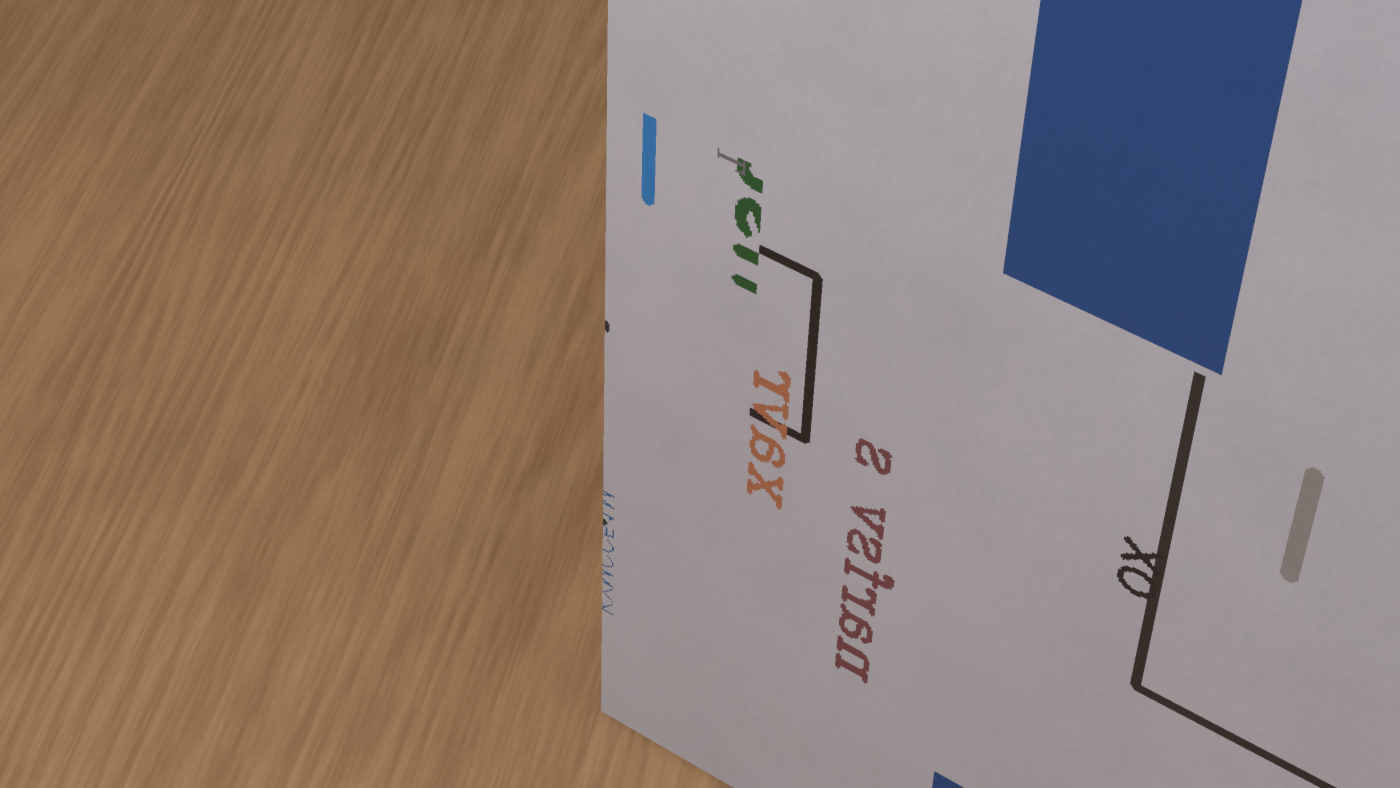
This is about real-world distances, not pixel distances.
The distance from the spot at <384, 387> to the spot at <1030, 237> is 19.3 cm.
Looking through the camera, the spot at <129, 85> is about 56.0 cm away.
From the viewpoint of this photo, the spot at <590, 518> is 47.8 cm away.
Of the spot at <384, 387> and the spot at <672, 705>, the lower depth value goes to the spot at <672, 705>.
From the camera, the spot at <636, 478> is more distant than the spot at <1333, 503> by 7.9 cm.
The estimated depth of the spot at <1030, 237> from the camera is 33.2 cm.
